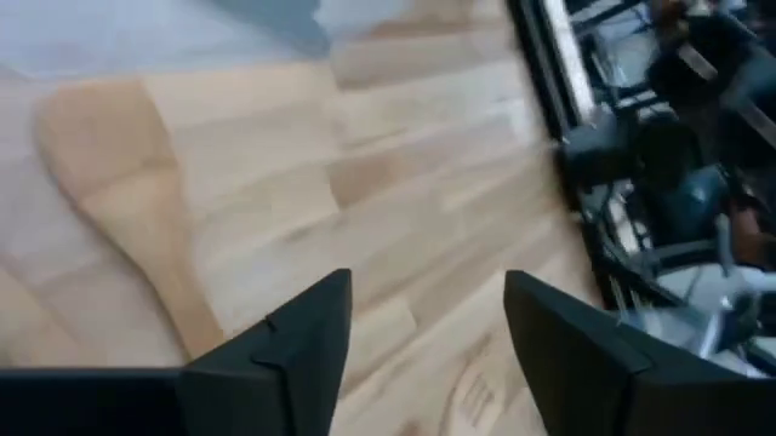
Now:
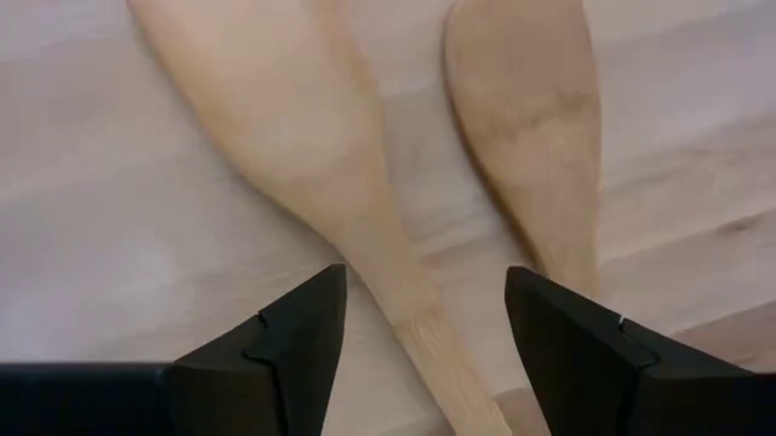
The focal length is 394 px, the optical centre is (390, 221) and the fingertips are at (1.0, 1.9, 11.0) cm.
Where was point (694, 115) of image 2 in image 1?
[249, 168]
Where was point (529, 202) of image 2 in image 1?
[129, 234]
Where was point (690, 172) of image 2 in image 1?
[253, 203]
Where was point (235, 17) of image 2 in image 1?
out of view
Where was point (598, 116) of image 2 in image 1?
[177, 172]
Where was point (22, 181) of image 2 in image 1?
out of view
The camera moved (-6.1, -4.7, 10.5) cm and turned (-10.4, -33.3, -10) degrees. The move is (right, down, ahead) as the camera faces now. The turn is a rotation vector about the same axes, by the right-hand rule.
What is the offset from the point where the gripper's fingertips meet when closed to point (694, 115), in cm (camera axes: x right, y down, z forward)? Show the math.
Same point in image 1: (249, 168)
Lens distortion: small
Without the rotation = (249, 168) rotated by (10.4, 33.3, 10) degrees = (502, 89)
Shift in x = 502 - 694 = -192 px
Pixels from centre = 502 - 390 = 112 px
Depth = (focal length × move right - pixels from centre × move ahead) / shift = (394 × (-6.1) - 112 × 10.5) / (-192) = (-2403.4 - 1176) / (-192) = -3579.4 / (-192) = 18.6 cm
Right of the camera ≈ 14.5 cm
Down from the camera ≈ -5.1 cm
Offset = (right, down, depth) - fingertips = (14.5, -5.1, 18.6) - (1.0, 1.9, 11.0) = (13.5, -7.0, 7.6) cm
Would closing now pinch that exact spot? no
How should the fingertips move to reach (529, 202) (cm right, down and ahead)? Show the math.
Same point in image 1: (129, 234)
Lens distortion: small
Without the rotation = (129, 234) rotated by (10.4, 33.3, 10) degrees = (393, 144)
Shift in x = 393 - 529 = -136 px
Pixels from centre = 393 - 390 = 3 px
Depth = (focal length × move right - pixels from centre × move ahead) / shift = (394 × (-6.1) - 3 × 10.5) / (-136) = (-2403.4 - 31.5) / (-136) = -2434.9 / (-136) = 17.9 cm
Right of the camera = (x - centre x) × depth / focal length = (529 - 390) × 17.9 / 394 = 6.3 cm
Down from the camera = (y - centre y) × depth / focal length = (202 - 221) × 17.9 / 394 = -0.9 cm
Offset = (right, down, depth) - fingertips = (6.3, -0.9, 17.9) - (1.0, 1.9, 11.0) = (5.3, -2.8, 6.9) cm
Would closing now pinch that exact spot? no
